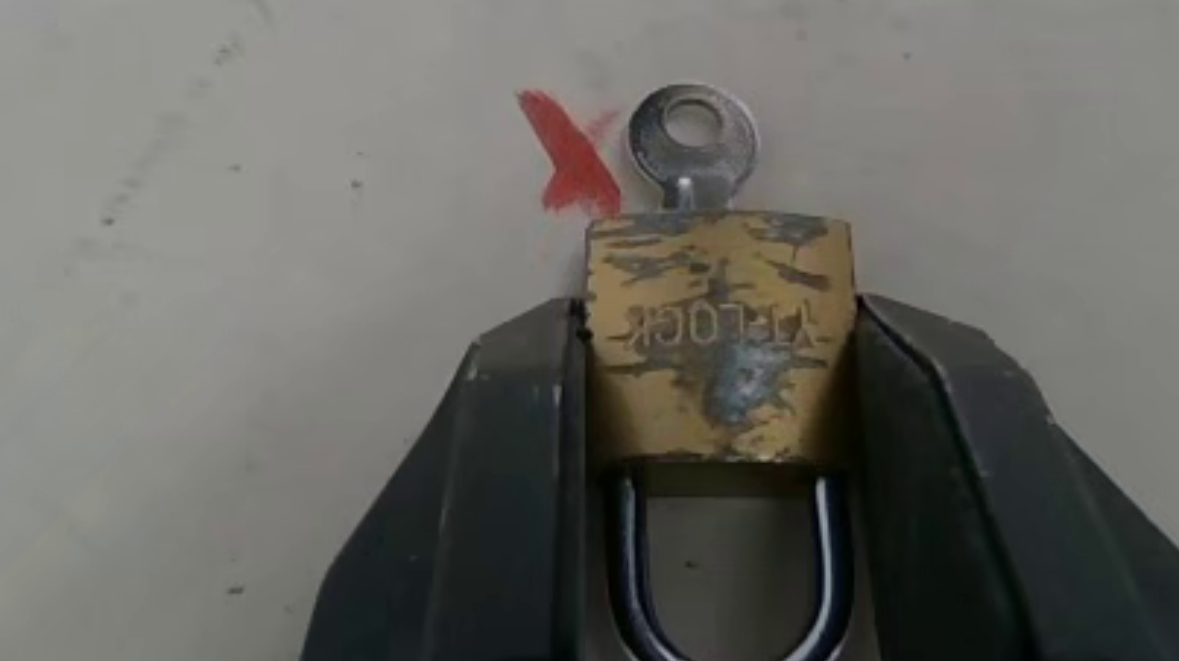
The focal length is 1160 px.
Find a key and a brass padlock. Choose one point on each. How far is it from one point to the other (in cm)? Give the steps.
Key: at (691, 138), depth ≈ 11.6 cm
Brass padlock: at (718, 340), depth ≈ 9.1 cm
Gap in the image plane ≈ 1.9 cm
Depth gap = 11.6 - 9.1 = 2.5 cm
Total distance = sqrt(gap in the image plane^2 + depth gap^2) = sqrt(1.9^2 + 2.5^2) = 3.1 cm
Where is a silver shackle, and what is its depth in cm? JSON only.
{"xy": [735, 615], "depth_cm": 9.4}
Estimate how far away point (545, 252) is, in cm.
11.4
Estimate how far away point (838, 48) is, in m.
0.127
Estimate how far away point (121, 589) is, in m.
0.098
